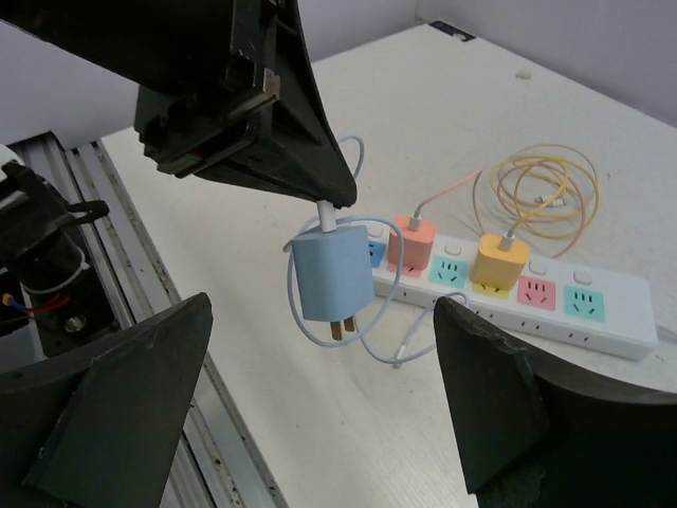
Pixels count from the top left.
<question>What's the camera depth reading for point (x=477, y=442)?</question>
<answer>0.103 m.</answer>
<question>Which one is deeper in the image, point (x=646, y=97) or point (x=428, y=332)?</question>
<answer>Point (x=646, y=97).</answer>
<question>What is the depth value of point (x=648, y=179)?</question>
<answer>0.524 m.</answer>
